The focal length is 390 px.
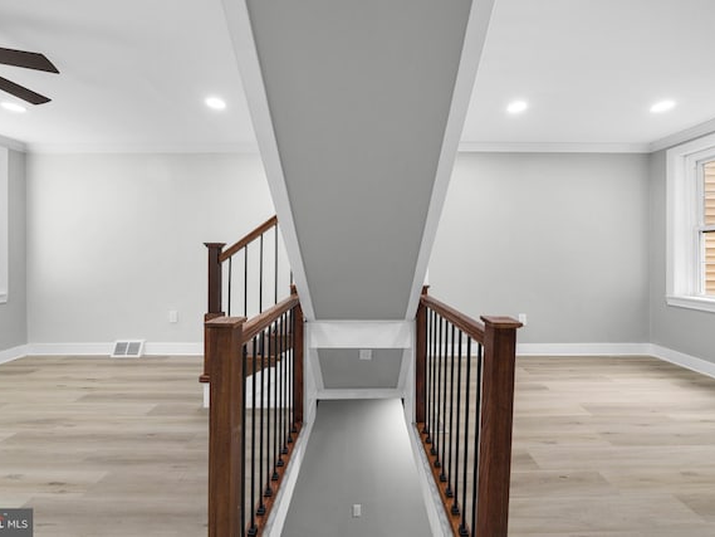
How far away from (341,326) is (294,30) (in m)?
1.86

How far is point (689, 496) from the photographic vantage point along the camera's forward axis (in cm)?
194

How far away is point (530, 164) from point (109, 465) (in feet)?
15.1

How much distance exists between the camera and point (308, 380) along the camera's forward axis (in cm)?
280

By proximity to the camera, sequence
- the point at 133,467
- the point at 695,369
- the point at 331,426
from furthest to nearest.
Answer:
1. the point at 695,369
2. the point at 331,426
3. the point at 133,467

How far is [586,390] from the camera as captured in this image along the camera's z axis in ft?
11.2

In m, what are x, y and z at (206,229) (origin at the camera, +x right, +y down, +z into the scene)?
(-1.70, -0.44, 4.40)

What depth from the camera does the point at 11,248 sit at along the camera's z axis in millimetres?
4162

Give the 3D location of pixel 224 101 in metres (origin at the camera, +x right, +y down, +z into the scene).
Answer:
(-1.06, -1.32, 3.10)

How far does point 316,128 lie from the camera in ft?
4.75

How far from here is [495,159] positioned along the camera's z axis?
4.45 m

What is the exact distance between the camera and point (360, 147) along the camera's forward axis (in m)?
1.52

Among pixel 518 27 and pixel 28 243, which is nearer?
pixel 518 27

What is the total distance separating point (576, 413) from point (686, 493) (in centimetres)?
96

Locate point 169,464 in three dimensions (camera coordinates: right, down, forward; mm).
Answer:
(-1024, 1063, 2115)

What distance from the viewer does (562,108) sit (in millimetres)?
3363

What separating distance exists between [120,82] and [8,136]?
2327 mm

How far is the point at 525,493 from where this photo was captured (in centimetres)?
193

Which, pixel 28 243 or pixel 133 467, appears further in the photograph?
pixel 28 243

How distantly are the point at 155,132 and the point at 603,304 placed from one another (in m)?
5.13

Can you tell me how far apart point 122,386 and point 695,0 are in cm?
456

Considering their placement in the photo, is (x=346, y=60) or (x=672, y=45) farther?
(x=672, y=45)

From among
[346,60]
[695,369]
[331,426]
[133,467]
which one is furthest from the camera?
[695,369]
